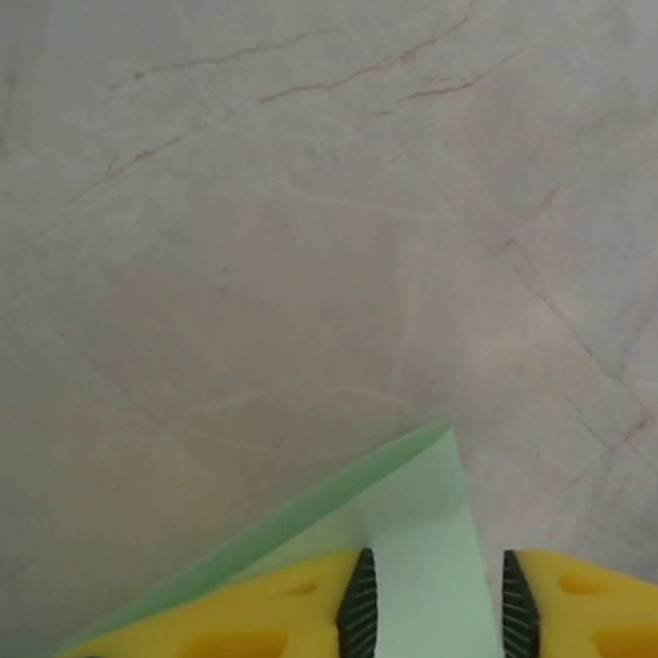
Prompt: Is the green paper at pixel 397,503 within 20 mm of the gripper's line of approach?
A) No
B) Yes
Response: B)

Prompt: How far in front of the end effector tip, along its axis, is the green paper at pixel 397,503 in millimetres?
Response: 11 mm

